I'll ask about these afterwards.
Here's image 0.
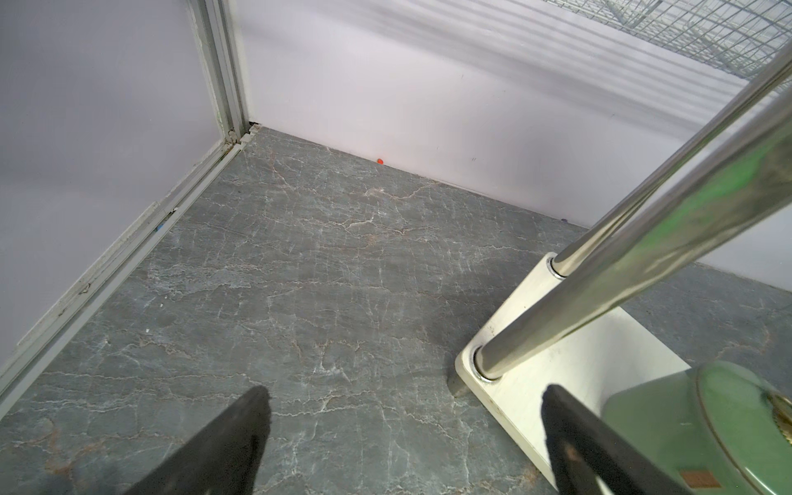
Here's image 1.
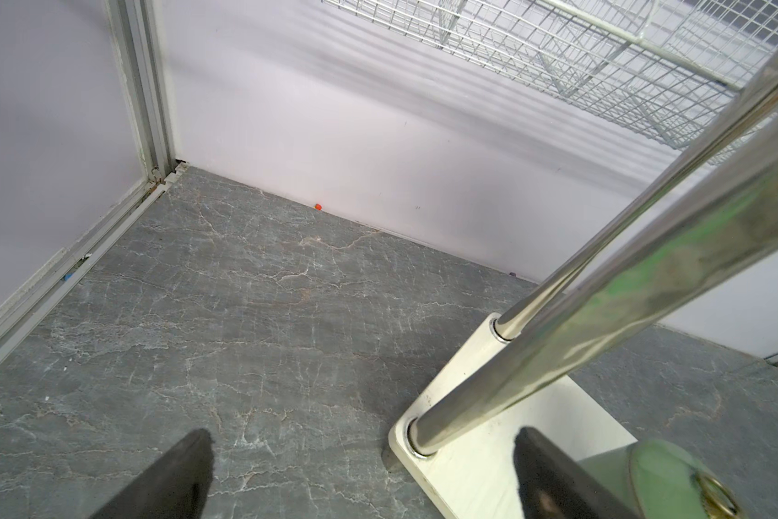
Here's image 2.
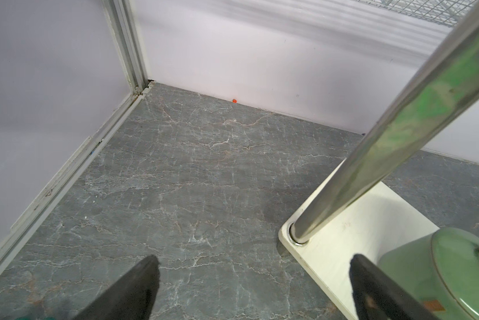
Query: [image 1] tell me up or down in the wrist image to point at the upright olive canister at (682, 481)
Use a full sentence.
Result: To point straight at the upright olive canister at (682, 481), the robot's hand shifts in its camera picture down.
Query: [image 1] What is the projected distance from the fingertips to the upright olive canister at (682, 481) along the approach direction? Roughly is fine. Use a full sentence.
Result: Along where the gripper points, the separation between its tips and the upright olive canister at (682, 481) is 0.05 m.
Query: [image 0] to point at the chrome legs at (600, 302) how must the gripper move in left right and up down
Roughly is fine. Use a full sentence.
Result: Centering the claw on the chrome legs at (600, 302) means moving it 0.10 m right and 0.00 m up.
